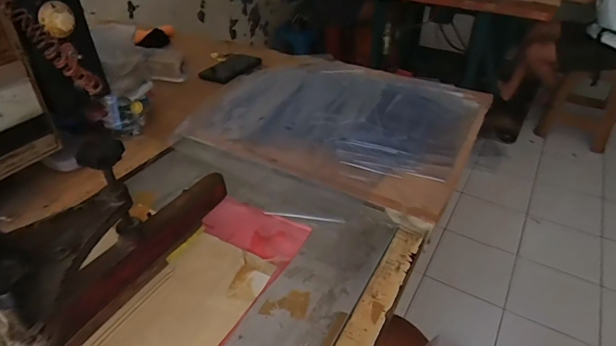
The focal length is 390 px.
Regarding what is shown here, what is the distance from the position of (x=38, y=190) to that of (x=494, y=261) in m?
1.70

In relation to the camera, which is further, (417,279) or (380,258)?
(417,279)

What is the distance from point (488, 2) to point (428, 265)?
4.639ft

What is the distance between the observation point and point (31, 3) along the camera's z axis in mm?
475

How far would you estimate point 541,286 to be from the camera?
63.62 inches

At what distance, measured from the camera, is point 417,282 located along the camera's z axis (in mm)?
1578

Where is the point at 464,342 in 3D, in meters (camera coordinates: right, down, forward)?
(0.590, 0.640, 1.490)

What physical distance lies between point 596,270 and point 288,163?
5.635ft

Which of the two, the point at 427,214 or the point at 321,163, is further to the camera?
the point at 321,163

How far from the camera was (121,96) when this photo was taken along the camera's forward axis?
692 mm

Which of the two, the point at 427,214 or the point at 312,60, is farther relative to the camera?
the point at 312,60

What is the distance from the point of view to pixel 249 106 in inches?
30.05

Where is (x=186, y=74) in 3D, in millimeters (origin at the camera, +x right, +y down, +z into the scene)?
(-275, -222, 891)

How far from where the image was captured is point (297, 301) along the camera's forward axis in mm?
433

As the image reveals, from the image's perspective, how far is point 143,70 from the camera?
0.75m

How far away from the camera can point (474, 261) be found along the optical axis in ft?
5.63

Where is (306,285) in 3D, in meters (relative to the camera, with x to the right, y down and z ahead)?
(-0.002, 0.129, 0.451)

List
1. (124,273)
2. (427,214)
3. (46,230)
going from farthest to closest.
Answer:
(427,214), (124,273), (46,230)

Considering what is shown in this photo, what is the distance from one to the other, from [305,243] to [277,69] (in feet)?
1.92

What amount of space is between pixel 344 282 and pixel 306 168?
0.748 ft

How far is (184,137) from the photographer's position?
69.9 centimetres

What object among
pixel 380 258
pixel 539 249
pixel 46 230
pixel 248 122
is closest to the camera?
pixel 46 230

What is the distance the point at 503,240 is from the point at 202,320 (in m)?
1.74
